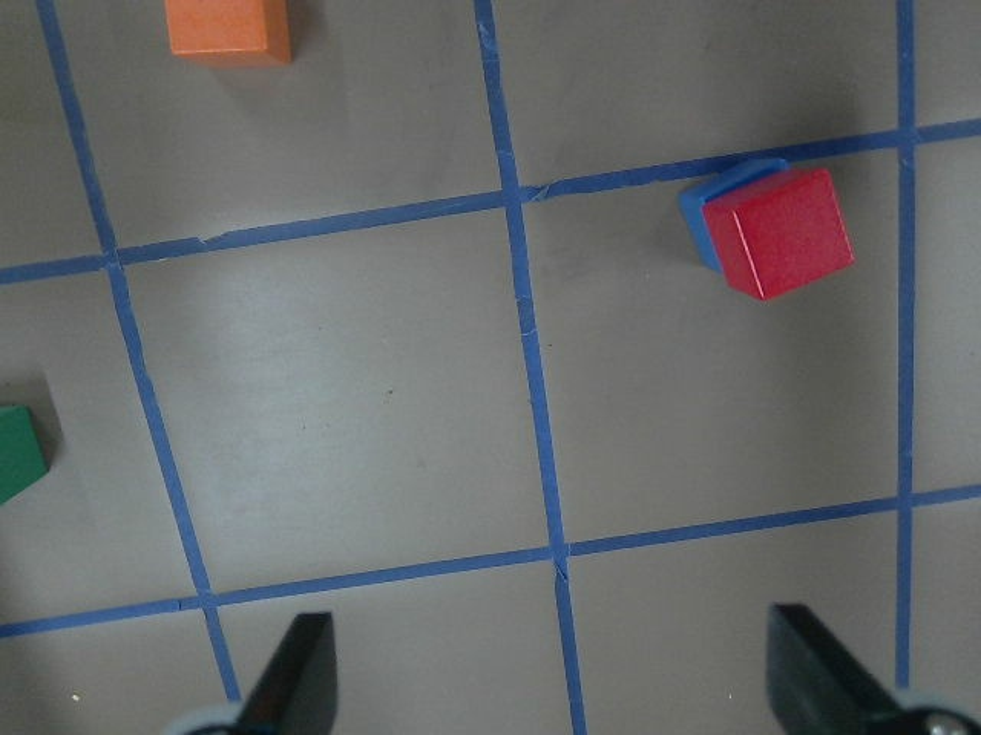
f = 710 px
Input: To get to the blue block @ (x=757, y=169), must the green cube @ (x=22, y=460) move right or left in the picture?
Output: right
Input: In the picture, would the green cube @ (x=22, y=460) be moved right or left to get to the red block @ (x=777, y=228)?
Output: right
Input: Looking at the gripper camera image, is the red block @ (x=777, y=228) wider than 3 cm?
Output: yes
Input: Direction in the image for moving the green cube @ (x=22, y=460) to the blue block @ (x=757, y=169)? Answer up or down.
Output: up
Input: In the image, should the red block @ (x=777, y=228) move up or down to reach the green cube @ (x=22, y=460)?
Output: down
